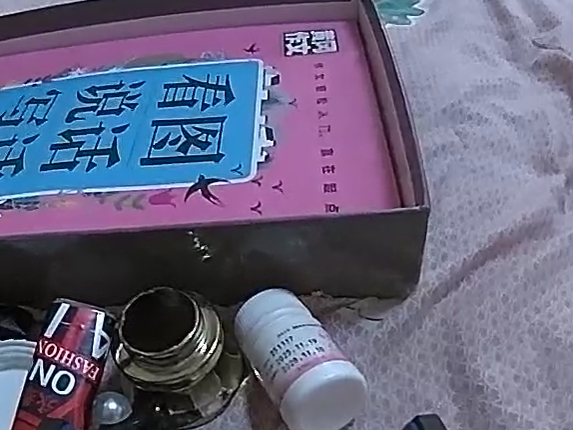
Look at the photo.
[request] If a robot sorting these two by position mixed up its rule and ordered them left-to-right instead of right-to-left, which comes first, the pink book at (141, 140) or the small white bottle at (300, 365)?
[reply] the pink book
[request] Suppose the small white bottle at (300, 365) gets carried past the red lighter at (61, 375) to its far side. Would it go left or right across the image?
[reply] left
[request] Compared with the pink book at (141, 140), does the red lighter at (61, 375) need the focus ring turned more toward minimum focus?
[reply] yes
